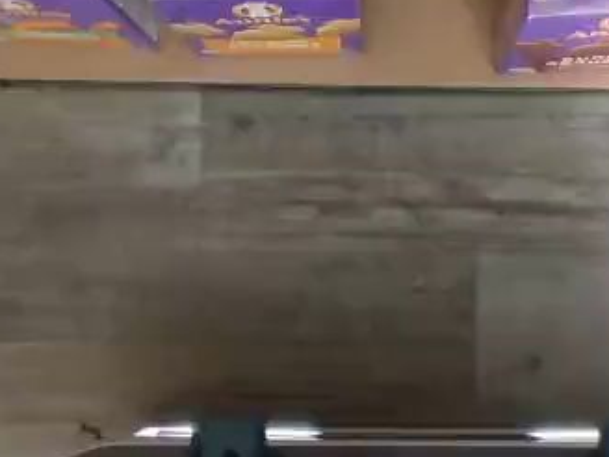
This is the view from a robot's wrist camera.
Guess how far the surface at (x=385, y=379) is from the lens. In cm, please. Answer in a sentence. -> The surface at (x=385, y=379) sits 98.3 centimeters from the camera.
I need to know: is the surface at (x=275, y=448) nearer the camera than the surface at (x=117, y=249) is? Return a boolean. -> True
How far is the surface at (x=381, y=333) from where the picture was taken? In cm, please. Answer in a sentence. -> The picture puts the surface at (x=381, y=333) at a depth of 98.4 centimeters.
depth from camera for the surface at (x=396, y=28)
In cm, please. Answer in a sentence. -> The z-distance from the camera to the surface at (x=396, y=28) is 91.8 centimeters.
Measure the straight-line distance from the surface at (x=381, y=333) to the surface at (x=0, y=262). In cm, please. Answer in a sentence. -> Going straight from the surface at (x=381, y=333) to the surface at (x=0, y=262) covers 34.5 centimeters.
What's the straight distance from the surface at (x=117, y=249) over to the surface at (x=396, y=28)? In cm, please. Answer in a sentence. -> Going straight from the surface at (x=117, y=249) to the surface at (x=396, y=28) covers 31.4 centimeters.
